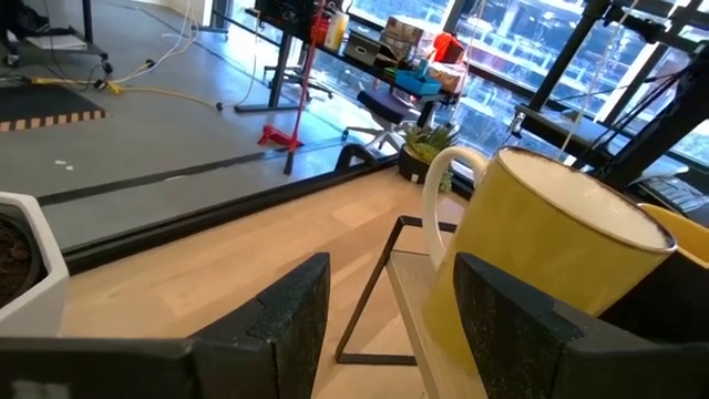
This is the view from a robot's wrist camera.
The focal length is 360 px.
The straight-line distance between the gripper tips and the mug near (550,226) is 8.4 centimetres.
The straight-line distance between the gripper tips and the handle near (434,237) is 13.1 centimetres.
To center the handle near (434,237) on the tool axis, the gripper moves 4.0 centimetres right and 4.6 centimetres down.
